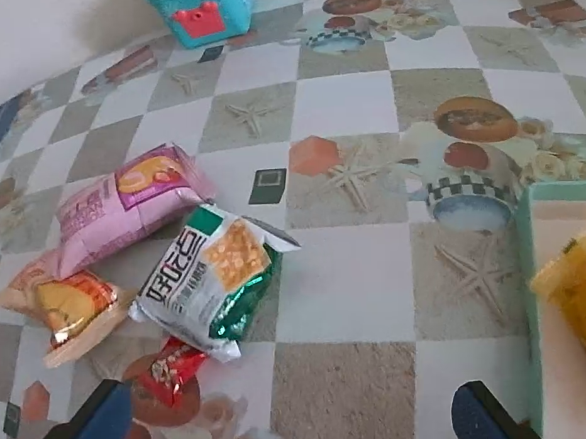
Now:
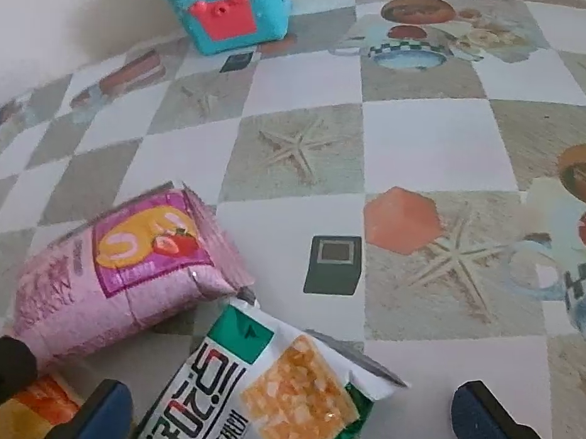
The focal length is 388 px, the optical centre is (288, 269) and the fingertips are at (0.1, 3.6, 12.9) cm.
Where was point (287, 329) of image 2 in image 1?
[231, 216]
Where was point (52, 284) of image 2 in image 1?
[89, 206]
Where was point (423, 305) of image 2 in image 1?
[323, 206]
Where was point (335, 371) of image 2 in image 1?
[257, 236]
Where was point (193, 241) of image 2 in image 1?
[178, 175]
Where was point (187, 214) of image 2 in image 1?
[175, 161]
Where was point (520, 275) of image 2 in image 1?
[392, 185]
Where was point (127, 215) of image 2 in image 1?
[138, 162]
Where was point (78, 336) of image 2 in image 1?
[107, 238]
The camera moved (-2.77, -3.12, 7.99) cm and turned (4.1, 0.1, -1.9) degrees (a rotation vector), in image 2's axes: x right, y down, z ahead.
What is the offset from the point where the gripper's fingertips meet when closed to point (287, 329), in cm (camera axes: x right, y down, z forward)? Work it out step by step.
Match in image 1: (231, 216)
Lens distortion: small
Without the rotation = (231, 216) rotated by (-4.1, -0.1, 1.9) degrees = (232, 242)
Shift in y = 242 − 329 = -87 px
Pixels from centre = 242 − 269 = -27 px
Depth = (focal length × move down − pixels from centre × move ahead) ÷ shift = (388 × (-3.12) − (-27) × 7.99) ÷ (-87) = (-1210.56 − (-215.73)) ÷ (-87) = -994.83 ÷ (-87) = 11.4 cm
Right of the camera = (x − centre x) × depth ÷ focal length = (287 − 288) × 11.4 ÷ 388 = 0.0 cm
Down from the camera = (y − centre y) × depth ÷ focal length = (329 − 269) × 11.4 ÷ 388 = 1.8 cm
Offset = (right, down, depth) − fingertips = (0.0, 1.8, 11.4) − (0.1, 3.6, 12.9) = (-0.1, -1.8, -1.5) cm
Between the fingers? no
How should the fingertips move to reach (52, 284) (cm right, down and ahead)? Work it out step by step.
Match in image 1: (89, 206)
Lens distortion: too large to triangulate
Depth ≈ 12.3 cm
Right of the camera ≈ -8.7 cm
Down from the camera ≈ 0.5 cm
Offset = (right, down, depth) − fingertips = (-8.7, 0.5, 12.3) − (0.1, 3.6, 12.9) = (-8.8, -3.1, -0.6) cm
Between the fingers? no
